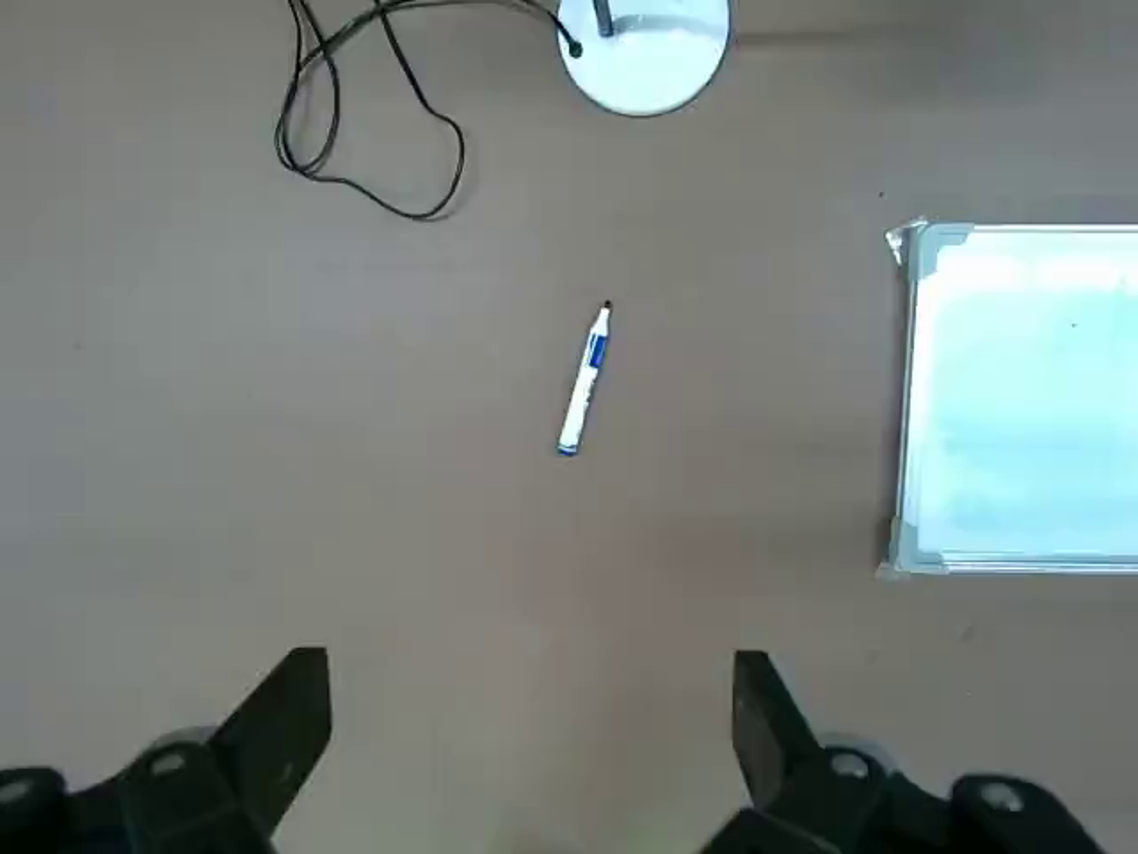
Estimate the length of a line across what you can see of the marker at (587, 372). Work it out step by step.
True span ≈ 13.6 cm
Edges: (565, 454), (608, 301)
Apparent span = √((608 − 565)² + (454 − 301)²) = 159 px
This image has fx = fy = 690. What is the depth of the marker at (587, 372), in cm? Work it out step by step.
Depth = focal length × true span ÷ apparent span = 690 × 13.6 ÷ 159 = 59.0 cm
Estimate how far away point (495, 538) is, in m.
0.62
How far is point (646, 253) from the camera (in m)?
0.59
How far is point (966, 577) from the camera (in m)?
0.61
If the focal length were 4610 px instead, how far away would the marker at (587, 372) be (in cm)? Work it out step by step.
Depth = focal length × true span ÷ apparent span = 4610 × 13.6 ÷ 159 = 394.3 cm
